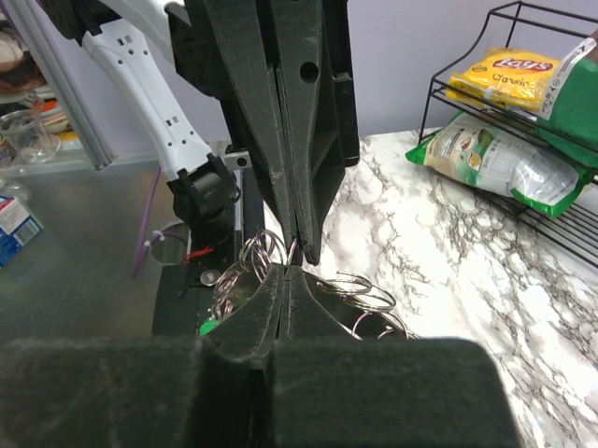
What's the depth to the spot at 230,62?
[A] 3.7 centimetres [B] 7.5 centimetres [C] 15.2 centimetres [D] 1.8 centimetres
C

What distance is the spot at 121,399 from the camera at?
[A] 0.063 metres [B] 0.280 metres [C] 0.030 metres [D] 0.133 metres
C

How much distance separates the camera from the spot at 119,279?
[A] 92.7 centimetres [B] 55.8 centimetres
B

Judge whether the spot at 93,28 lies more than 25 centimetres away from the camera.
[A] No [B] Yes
B

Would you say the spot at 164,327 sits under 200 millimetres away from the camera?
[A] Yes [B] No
B

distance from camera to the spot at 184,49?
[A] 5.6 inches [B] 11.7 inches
B

